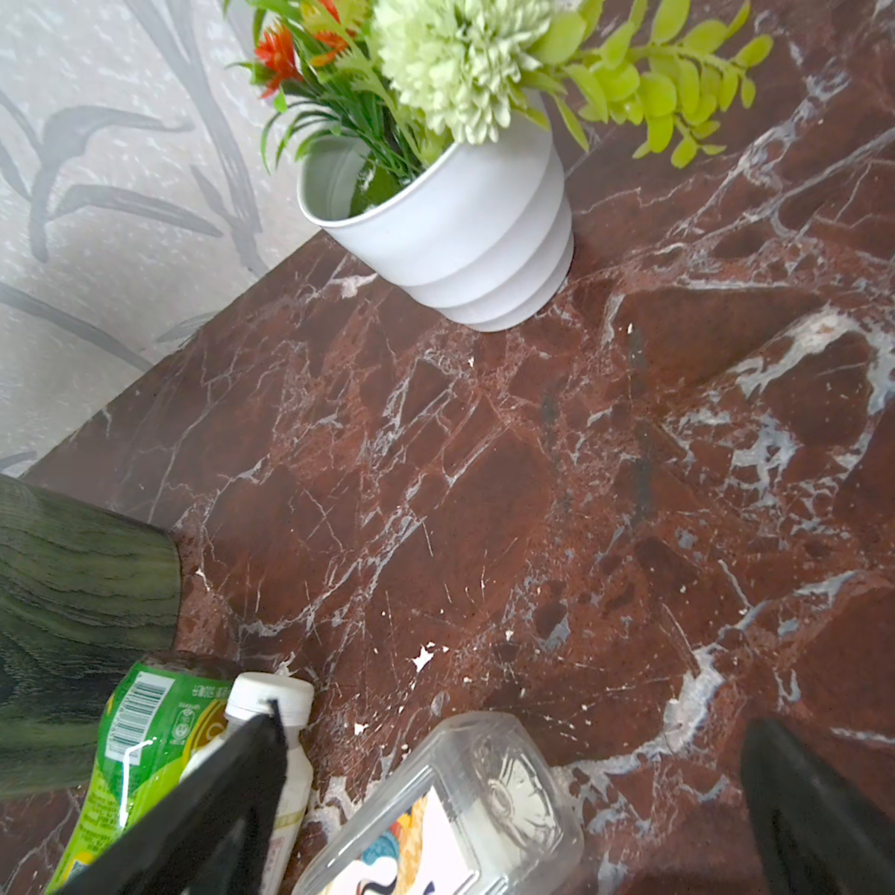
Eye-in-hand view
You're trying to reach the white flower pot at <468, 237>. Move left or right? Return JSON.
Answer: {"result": "left"}
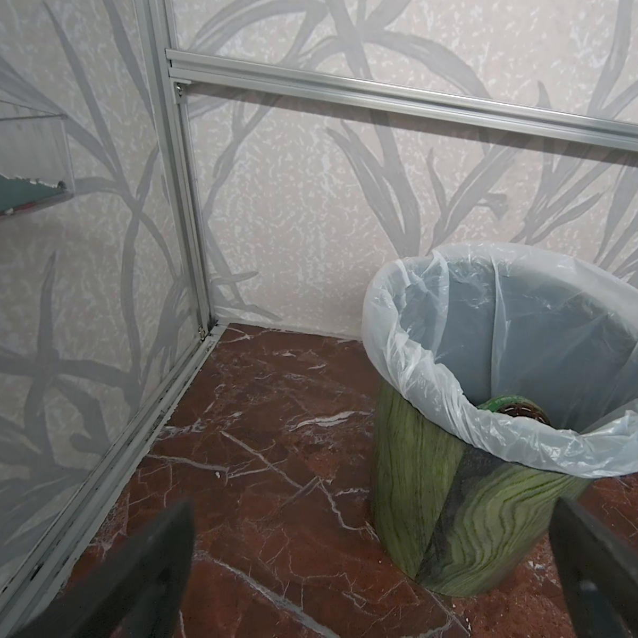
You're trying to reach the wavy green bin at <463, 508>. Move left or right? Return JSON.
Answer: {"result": "right"}
